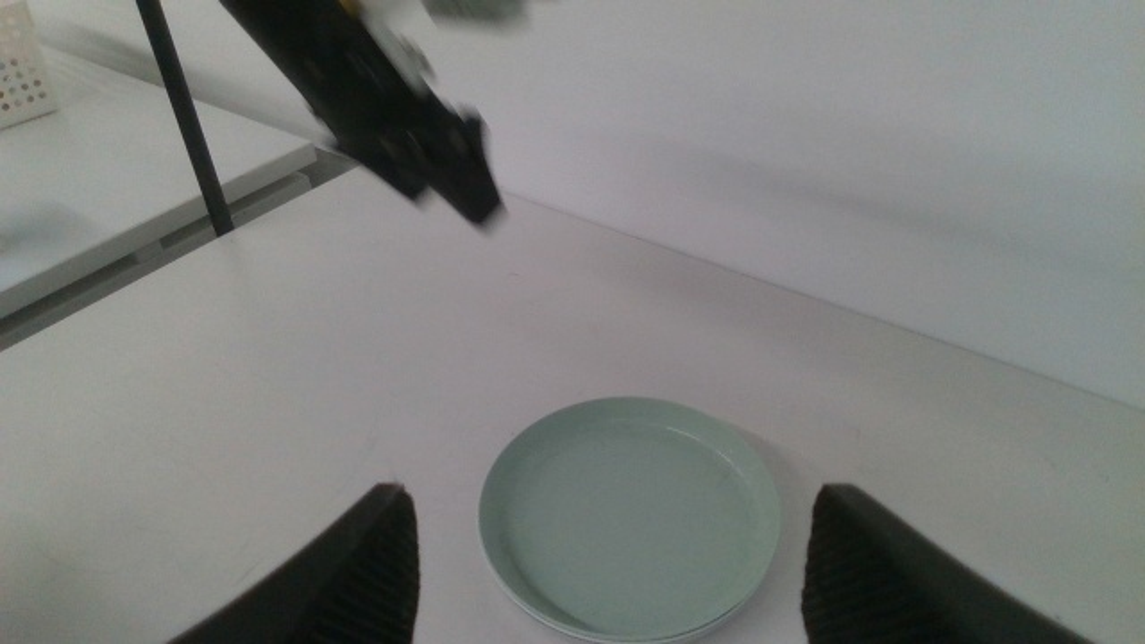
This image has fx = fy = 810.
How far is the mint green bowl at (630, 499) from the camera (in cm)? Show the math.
Physical size ≈ 18.6 cm
Edge pixels: (480, 519), (779, 519)
Apparent size = 779 - 480 = 299 px
Distance from the camera = focal length × physical size / apparent size = 810 × 18.6 / 299 = 50.4 cm
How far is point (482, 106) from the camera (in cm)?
82.1
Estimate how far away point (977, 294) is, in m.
0.62
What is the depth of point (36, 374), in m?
0.67
